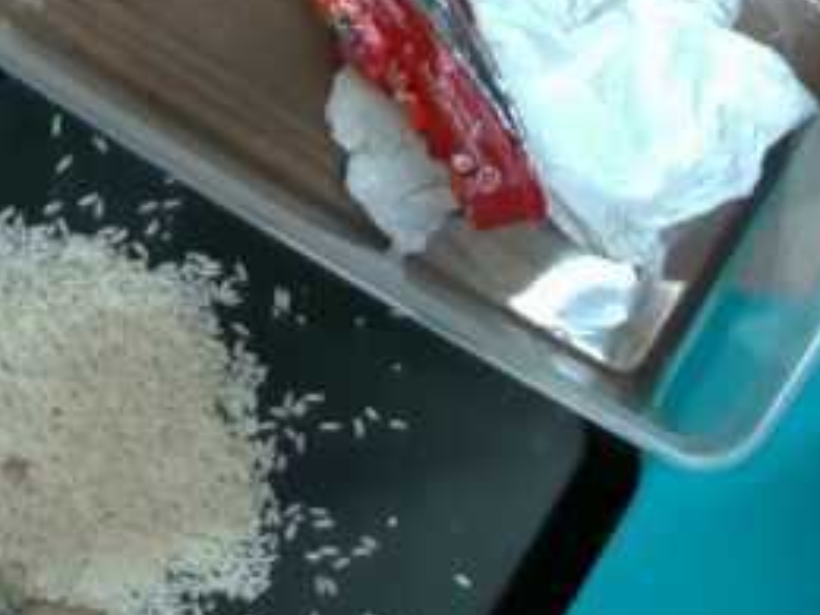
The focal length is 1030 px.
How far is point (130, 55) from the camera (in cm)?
36.7
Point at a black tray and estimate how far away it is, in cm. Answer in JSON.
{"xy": [503, 480], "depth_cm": 36.2}
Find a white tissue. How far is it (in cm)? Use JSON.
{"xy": [657, 99], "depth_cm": 34.8}
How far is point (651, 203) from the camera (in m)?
0.353
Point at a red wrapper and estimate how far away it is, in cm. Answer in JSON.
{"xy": [392, 4], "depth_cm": 32.4}
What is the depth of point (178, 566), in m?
0.353
